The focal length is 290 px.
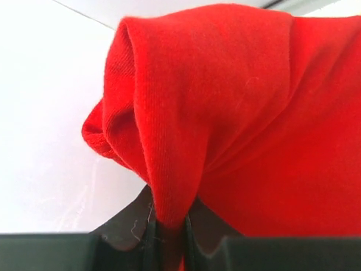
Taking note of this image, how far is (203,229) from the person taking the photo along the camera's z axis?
0.081 m

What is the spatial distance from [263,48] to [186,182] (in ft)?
0.268

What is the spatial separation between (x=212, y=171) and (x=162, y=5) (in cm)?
35.9

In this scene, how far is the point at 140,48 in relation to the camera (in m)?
0.095

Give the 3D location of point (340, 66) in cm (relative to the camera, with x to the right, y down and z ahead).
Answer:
(9.5, -4.1, 17.4)

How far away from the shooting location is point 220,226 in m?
0.083

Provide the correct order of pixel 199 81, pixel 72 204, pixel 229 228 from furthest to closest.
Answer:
pixel 72 204, pixel 199 81, pixel 229 228

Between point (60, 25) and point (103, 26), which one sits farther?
point (103, 26)

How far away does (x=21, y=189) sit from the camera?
1.203ft

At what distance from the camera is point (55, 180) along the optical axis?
39.4 centimetres

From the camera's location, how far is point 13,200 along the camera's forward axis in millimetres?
358

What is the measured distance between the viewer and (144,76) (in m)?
0.094

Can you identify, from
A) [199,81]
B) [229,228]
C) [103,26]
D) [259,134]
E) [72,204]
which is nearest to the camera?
[229,228]

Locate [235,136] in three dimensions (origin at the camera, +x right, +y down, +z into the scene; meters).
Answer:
(0.026, 0.001, 0.137)

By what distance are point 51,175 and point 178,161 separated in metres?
0.347

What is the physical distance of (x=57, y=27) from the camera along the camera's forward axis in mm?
420

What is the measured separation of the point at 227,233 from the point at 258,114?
0.261ft

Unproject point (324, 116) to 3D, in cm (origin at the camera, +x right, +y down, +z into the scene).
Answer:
(8.6, -1.1, 17.4)

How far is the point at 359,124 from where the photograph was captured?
17.6cm

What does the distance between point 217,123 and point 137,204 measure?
47 mm

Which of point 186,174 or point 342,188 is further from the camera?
point 342,188
